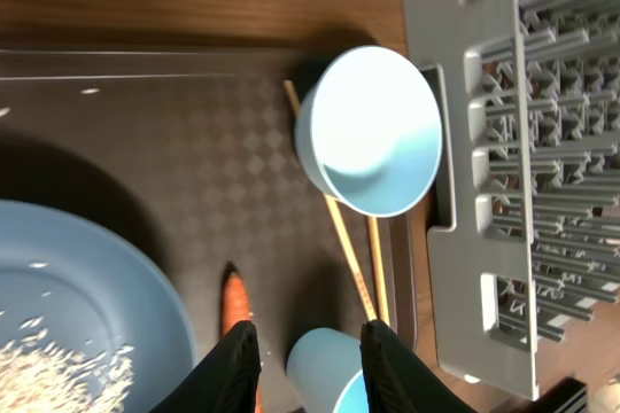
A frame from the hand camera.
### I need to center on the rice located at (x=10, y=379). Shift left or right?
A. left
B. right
A

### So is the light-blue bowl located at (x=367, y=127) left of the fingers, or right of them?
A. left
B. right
B

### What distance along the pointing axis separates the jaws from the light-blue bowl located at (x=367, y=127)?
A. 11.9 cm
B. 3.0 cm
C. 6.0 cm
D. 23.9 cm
D

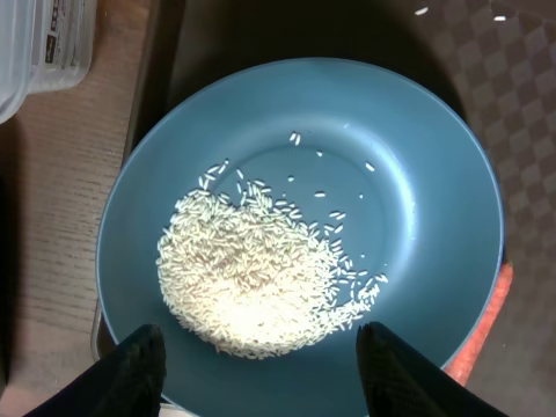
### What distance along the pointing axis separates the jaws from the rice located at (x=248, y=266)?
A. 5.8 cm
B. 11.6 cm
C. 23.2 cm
B

